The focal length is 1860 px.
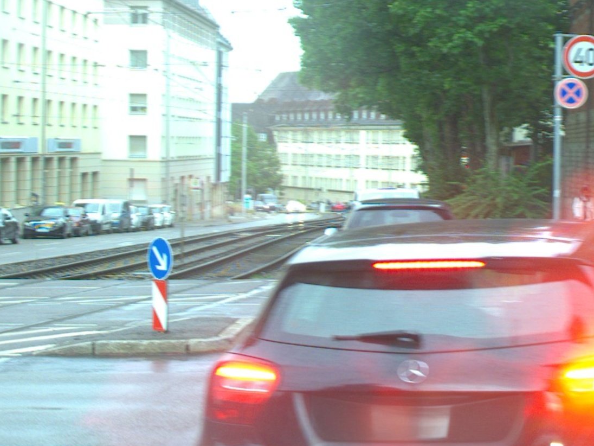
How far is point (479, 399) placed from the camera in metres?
5.80

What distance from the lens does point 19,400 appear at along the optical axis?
13978mm

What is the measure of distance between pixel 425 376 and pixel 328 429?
13.9 inches

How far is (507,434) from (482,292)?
1.48ft

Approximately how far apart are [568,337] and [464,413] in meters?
0.42

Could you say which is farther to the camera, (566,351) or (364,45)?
(364,45)

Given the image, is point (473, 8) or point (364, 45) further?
point (364, 45)

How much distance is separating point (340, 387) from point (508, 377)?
56cm

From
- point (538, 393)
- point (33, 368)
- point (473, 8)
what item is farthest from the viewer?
point (473, 8)

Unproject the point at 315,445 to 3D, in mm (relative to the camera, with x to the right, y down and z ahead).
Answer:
(57, 697, 5857)

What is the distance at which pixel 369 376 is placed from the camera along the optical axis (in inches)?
232

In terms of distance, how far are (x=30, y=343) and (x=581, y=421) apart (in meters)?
13.9

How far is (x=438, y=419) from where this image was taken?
18.7ft

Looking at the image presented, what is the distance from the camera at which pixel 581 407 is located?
5764mm

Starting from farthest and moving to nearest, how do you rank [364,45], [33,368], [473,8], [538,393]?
1. [364,45]
2. [473,8]
3. [33,368]
4. [538,393]

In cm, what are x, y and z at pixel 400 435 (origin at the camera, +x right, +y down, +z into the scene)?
(32, 66, 577)

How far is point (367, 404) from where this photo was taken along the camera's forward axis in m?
5.82

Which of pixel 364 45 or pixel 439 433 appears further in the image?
pixel 364 45

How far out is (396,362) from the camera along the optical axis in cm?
576

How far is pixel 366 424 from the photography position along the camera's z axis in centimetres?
581

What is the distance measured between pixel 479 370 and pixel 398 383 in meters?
0.26

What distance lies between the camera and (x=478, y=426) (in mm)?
5772

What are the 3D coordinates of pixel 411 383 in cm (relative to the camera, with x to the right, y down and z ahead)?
(36, 50, 582)
